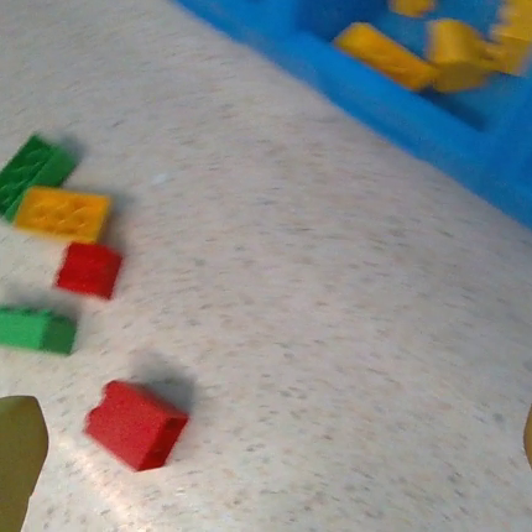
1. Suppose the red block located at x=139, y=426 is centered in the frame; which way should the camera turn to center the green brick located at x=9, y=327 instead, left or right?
left
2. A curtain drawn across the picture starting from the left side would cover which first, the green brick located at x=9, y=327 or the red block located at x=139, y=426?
the green brick
